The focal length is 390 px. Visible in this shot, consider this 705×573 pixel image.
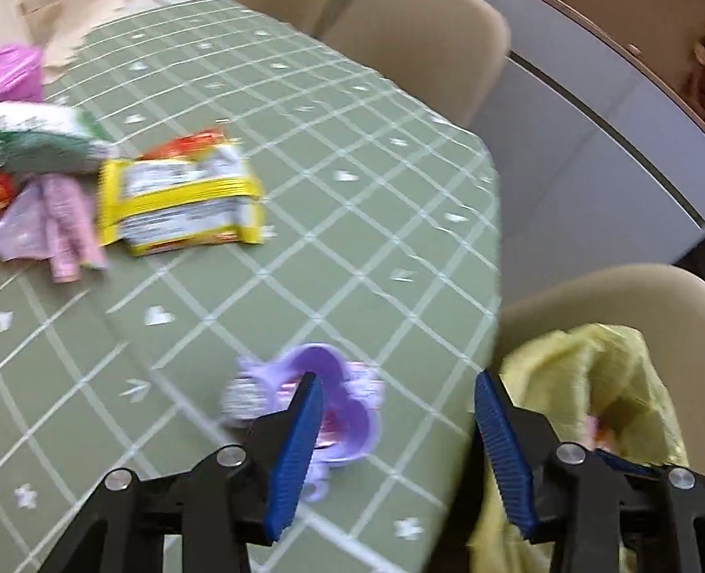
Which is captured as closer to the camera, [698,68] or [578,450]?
[578,450]

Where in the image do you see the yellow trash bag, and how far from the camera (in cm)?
(605, 391), 28.3 cm

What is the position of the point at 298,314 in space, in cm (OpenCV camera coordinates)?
(-3.4, 1.8, 24.9)

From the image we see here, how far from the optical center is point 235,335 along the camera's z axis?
228mm

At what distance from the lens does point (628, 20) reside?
2.452 ft

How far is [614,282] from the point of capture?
348mm

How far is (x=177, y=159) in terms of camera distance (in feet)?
0.816

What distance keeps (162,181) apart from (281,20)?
966 mm

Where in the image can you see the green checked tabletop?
(274, 289)

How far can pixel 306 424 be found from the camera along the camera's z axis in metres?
0.099

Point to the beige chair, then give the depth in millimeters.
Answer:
[644,295], 319 millimeters

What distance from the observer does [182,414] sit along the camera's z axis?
0.192 m

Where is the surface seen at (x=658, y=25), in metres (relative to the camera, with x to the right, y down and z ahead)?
(0.875, -0.789, 0.693)

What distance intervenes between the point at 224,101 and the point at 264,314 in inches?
9.45

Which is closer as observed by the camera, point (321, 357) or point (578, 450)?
point (578, 450)

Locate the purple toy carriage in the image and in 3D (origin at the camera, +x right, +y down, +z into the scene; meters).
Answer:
[337,397], at (-0.008, 0.058, 0.201)

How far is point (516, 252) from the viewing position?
118.8 centimetres

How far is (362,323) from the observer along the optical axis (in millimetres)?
259

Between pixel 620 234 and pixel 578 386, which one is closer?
pixel 578 386

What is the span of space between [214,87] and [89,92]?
144 mm

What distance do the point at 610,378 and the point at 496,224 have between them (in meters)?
0.185

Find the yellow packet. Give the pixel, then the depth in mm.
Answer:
[178, 200], 232 mm
